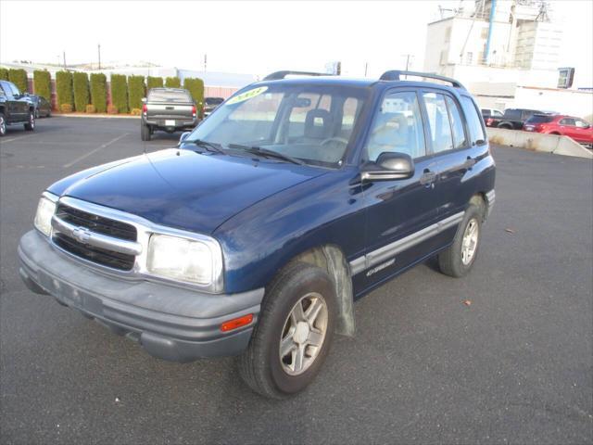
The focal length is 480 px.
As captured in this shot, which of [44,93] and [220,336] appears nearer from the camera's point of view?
[220,336]

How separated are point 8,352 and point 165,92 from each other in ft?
49.8

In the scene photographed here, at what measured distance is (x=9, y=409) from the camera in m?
2.65

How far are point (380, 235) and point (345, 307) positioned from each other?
570 mm

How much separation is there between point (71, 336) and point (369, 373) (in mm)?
2103

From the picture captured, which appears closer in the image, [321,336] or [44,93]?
[321,336]

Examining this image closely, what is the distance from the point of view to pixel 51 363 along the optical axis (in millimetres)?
3104

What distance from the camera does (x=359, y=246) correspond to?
3139 mm

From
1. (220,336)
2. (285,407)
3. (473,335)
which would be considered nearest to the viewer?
(220,336)

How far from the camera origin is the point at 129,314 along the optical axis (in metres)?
2.36

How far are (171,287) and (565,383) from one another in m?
2.60

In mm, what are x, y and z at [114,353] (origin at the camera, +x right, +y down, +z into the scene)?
(-1223, 880, 3250)

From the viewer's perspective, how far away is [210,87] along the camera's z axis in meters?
44.2

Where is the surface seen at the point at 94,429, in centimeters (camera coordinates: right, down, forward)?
(-105, 108, 253)

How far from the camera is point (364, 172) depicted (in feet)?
10.1

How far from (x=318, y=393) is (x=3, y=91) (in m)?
17.5

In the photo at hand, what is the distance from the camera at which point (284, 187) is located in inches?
107

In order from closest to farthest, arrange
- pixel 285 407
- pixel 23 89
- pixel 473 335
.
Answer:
pixel 285 407 < pixel 473 335 < pixel 23 89

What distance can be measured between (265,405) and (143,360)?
0.94 m

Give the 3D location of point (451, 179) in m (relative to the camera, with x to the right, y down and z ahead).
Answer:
(1.37, -0.38, 4.26)

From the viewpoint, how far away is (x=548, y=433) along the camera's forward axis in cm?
266

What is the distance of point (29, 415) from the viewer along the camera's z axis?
261 centimetres

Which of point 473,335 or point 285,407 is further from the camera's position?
point 473,335
